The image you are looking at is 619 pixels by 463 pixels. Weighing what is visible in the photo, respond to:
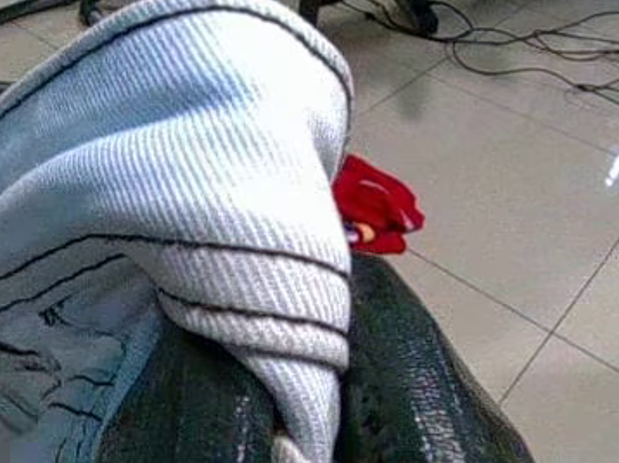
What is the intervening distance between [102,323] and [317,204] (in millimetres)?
48

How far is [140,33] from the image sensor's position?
0.070m

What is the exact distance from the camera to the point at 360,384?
67mm

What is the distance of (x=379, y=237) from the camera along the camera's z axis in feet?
3.780

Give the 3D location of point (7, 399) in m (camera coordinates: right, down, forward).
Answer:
(-0.064, 0.036, 0.142)

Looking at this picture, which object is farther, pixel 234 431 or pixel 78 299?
pixel 78 299

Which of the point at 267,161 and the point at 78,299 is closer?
the point at 267,161

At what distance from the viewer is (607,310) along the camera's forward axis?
1.114 meters

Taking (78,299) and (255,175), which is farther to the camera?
(78,299)

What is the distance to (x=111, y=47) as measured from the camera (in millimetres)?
72

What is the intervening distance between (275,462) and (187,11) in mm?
44

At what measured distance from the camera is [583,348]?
106.0 cm

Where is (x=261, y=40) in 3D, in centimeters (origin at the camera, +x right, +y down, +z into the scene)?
(-0.5, -1.9, 6.9)

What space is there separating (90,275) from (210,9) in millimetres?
38

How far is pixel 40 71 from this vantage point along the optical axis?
81mm

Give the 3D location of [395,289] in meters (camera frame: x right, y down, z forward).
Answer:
(0.009, 0.006, 0.078)

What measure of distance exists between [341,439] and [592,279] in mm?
1178

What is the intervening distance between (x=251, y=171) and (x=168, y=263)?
0.012m

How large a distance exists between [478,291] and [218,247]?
109.3 cm

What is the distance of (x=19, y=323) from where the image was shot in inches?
4.34

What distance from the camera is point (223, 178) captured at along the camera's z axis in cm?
6.3
